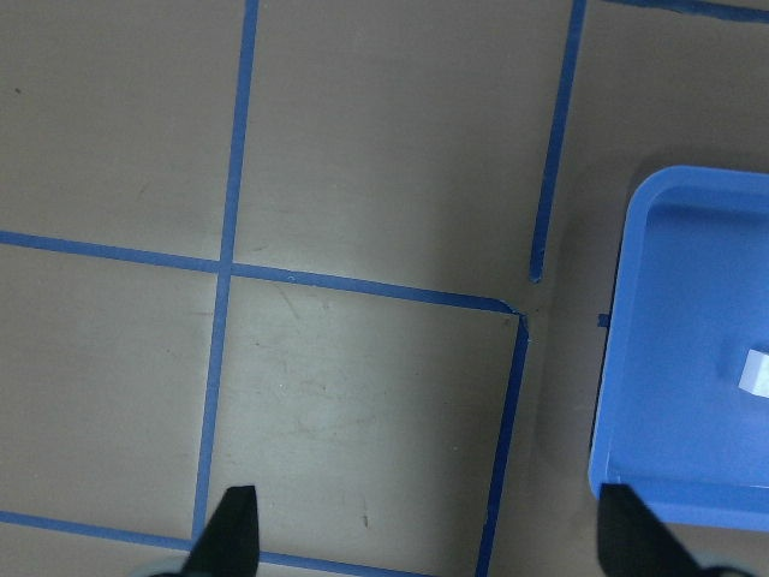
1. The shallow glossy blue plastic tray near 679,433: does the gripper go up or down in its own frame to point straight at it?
down
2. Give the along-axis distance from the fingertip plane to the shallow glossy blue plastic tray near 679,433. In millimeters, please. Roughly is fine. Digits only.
279
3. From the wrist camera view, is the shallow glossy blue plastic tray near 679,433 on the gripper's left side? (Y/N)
N
